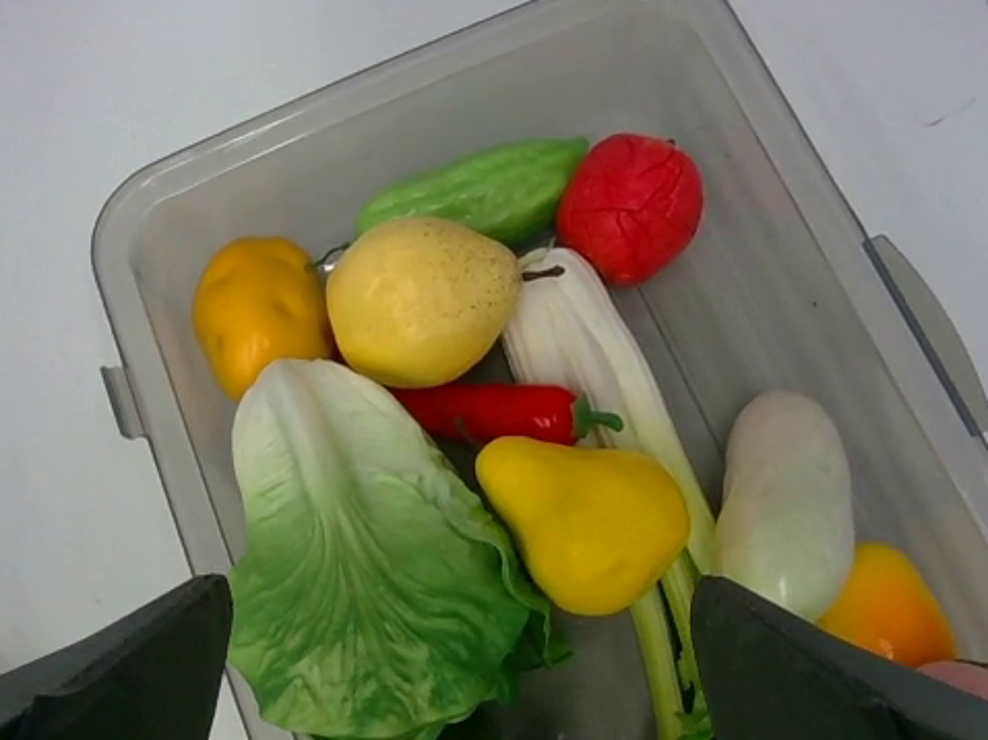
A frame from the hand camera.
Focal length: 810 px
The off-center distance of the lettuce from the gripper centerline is 0.026 metres to the left.
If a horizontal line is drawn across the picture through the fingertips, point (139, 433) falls above it.
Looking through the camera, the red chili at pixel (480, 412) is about 0.362 metres away.
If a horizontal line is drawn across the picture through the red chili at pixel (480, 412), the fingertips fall below it.
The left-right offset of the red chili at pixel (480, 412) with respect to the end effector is 0.008 metres to the right.
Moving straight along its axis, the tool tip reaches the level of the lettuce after 0.081 metres.
